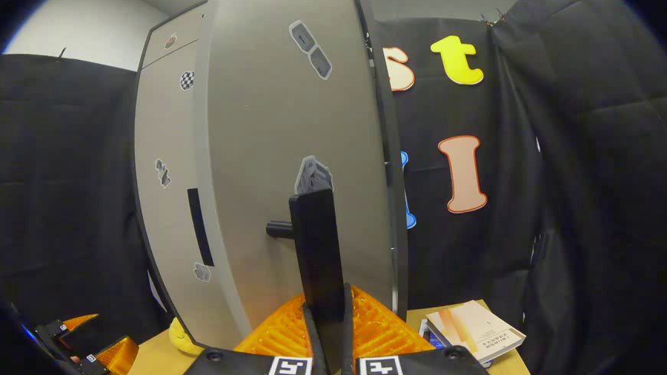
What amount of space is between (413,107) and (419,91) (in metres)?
0.08

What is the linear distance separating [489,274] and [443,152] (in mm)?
580

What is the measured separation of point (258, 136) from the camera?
0.13 meters

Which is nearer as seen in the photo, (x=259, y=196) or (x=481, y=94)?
(x=259, y=196)

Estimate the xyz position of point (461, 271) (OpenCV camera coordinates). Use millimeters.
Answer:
(492, 369, 804)

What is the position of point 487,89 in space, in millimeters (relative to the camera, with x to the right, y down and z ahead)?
(598, -427, 744)

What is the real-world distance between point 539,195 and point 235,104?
98.9 cm

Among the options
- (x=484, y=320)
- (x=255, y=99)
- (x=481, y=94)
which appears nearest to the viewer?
(x=255, y=99)

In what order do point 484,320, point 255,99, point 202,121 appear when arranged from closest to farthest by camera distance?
point 202,121 → point 255,99 → point 484,320

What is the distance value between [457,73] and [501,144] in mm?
349

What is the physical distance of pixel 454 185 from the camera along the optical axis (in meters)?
0.80

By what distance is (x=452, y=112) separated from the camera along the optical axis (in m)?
0.78

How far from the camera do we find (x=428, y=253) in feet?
2.71

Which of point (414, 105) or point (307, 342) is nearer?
point (307, 342)

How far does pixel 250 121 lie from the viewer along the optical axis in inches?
5.02

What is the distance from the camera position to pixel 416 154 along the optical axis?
2.679ft

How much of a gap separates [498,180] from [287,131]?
34.61 inches

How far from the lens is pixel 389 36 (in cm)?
80.9

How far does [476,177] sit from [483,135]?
0.593 ft

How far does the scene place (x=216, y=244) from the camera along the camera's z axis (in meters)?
0.11

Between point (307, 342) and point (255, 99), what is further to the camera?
point (255, 99)

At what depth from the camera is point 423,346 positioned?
7.2 centimetres

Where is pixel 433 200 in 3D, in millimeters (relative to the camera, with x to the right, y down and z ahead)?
(352, 52, 814)
